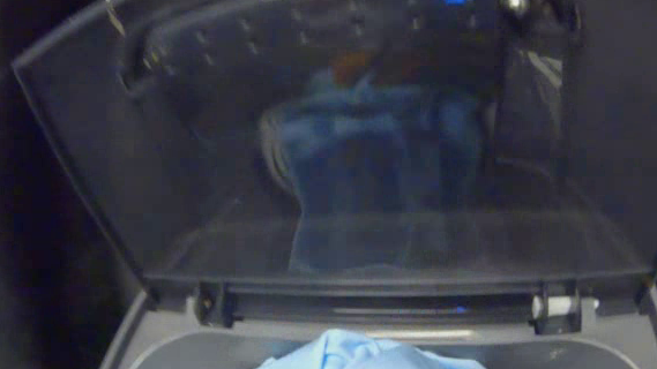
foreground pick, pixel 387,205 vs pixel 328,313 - pixel 387,205
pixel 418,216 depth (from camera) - 199 mm
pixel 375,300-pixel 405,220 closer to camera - pixel 405,220
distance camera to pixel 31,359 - 213 mm
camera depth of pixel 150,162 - 210 mm
